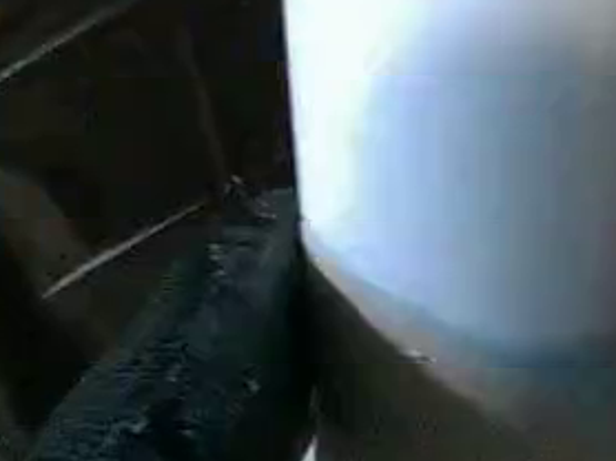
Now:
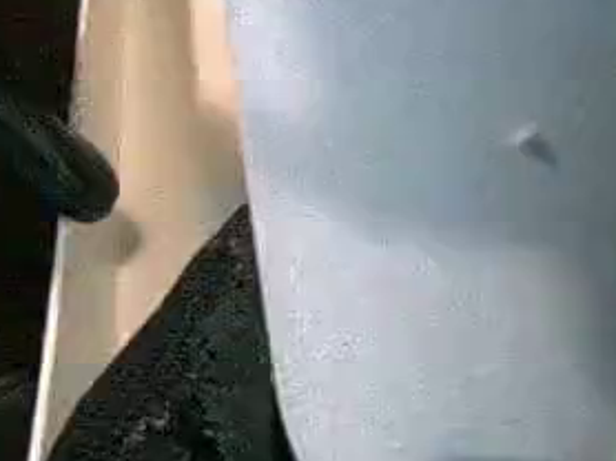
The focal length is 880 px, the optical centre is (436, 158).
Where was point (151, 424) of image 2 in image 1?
on the gripper
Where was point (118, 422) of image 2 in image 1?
on the gripper
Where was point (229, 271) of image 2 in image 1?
on the gripper
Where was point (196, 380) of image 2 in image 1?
on the gripper
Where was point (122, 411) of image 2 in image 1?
on the gripper
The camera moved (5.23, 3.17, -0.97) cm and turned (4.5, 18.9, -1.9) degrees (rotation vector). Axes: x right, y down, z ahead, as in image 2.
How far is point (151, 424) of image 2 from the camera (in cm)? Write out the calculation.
Match in image 1: it moves with the camera, so can't triangulate
Depth ≈ 6.3 cm
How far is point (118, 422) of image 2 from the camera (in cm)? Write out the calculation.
Match in image 1: it moves with the camera, so can't triangulate
Depth ≈ 6.4 cm
